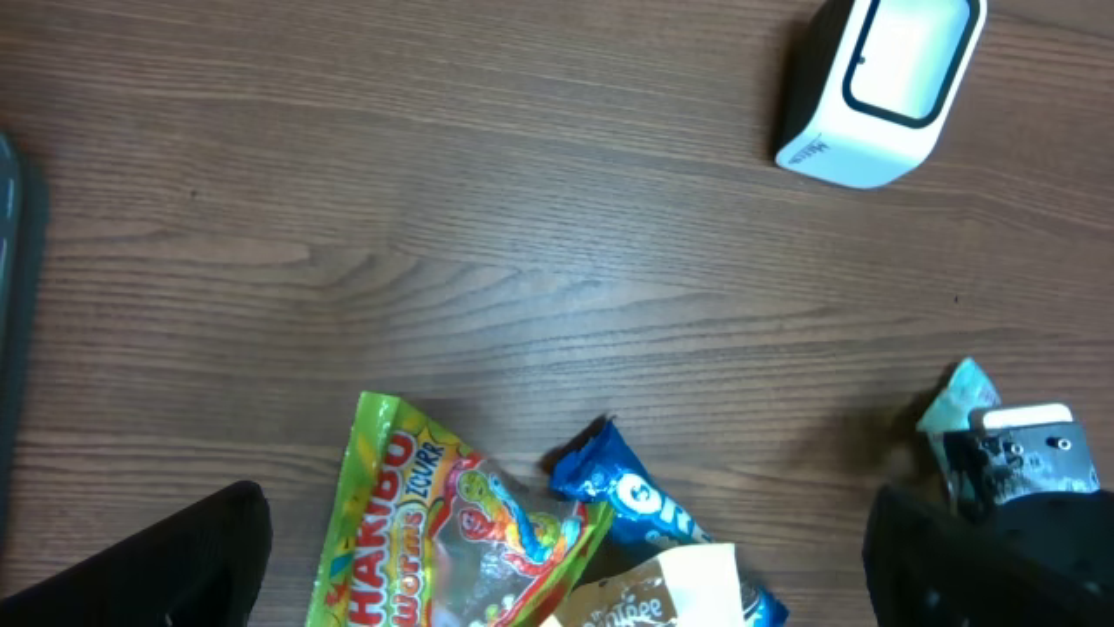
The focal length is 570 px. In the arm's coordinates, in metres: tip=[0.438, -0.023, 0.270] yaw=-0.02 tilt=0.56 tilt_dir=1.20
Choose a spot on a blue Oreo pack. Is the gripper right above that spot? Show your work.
Blue Oreo pack: pixel (601, 472)
Where the gripper would land: (468, 393)
Offset right in the image ≈ 0.080 m
Offset up in the image ≈ -0.046 m
Image right, in the arm's axes = (cos(yaw), sin(yaw)) = (cos(-0.02), sin(-0.02)) = (1.000, -0.020)
Image up, in the arm's axes = (-sin(yaw), cos(yaw)) = (0.020, 1.000)
Move = offset right × image right + offset up × image up = 0.080 × (1.000, -0.020) + (-0.046) × (0.020, 1.000) = (0.079, -0.048) m
Goal = tip + move = (0.438, -0.023) + (0.079, -0.048) = (0.517, -0.071) m
Distance to move = √(0.079² + (-0.048)²) = 0.092 m
Lined up (within 0.02 m)? 0.092 ≥ 0.02, so no
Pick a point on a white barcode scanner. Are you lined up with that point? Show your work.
White barcode scanner: pixel (883, 53)
Where the gripper would land: (468, 393)
Offset right in the image ≈ 0.247 m
Offset up in the image ≈ 0.215 m
Image right, in the arm's axes = (cos(yaw), sin(yaw)) = (cos(-0.02), sin(-0.02)) = (1.000, -0.020)
Image up, in the arm's axes = (-sin(yaw), cos(yaw)) = (0.020, 1.000)
Move = offset right × image right + offset up × image up = 0.247 × (1.000, -0.020) + 0.215 × (0.020, 1.000) = (0.251, 0.210) m
Goal = tip + move = (0.438, -0.023) + (0.251, 0.210) = (0.689, 0.187) m
Distance to move = √(0.251² + 0.210²) = 0.327 m
Lined up (within 0.02 m)? 0.327 ≥ 0.02, so no
